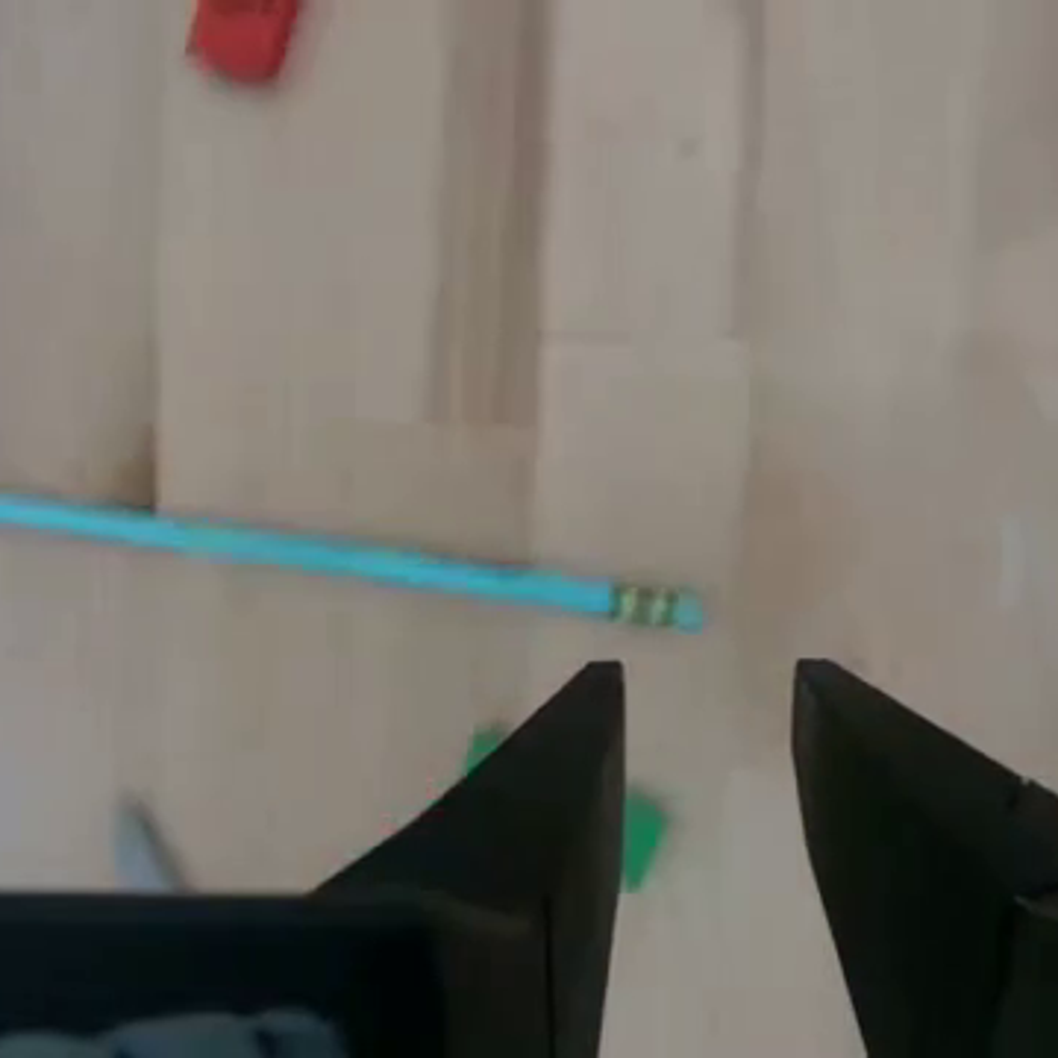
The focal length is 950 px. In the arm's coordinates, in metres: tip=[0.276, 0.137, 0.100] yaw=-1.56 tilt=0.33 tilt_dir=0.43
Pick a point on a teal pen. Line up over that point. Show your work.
Teal pen: pixel (656, 606)
Spot straight below the gripper: (723, 580)
Error right in the image ≈ -0.015 m
Error up in the image ≈ -0.006 m
Image right, in the arm's axes = (cos(yaw), sin(yaw)) = (cos(-1.56), sin(-1.56)) = (0.011, -1.000)
Image up, in the arm's axes = (-sin(yaw), cos(yaw)) = (1.000, 0.011)
Move = error right × image right + error up × image up = -0.015 × (0.011, -1.000) + (-0.006) × (1.000, 0.011) = (-0.006, 0.015) m
New position = tip + move = (0.276, 0.137) + (-0.006, 0.015) = (0.270, 0.152) m
Length of the move = √((-0.006)² + 0.015²) = 0.016 m
Lined up already (within 0.02 m)? 0.016 < 0.02, so yes
